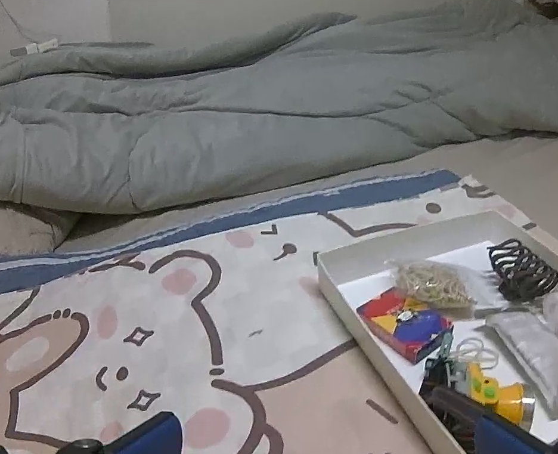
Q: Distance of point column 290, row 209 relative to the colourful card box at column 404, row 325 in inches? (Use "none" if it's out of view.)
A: ~11.7 inches
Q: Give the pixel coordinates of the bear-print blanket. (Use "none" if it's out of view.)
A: column 91, row 355
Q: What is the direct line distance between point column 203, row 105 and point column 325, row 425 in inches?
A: ~25.5 inches
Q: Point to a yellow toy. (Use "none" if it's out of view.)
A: column 499, row 394
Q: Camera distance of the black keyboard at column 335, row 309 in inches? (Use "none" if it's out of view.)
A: none
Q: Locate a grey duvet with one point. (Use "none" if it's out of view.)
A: column 270, row 116
